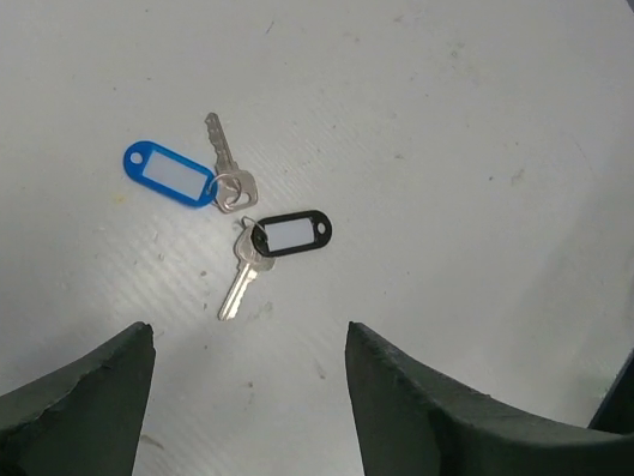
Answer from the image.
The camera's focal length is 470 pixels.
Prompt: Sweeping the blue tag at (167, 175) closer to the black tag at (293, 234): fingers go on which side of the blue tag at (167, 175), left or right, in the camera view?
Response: left

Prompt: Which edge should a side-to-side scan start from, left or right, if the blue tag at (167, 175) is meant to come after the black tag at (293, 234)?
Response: right

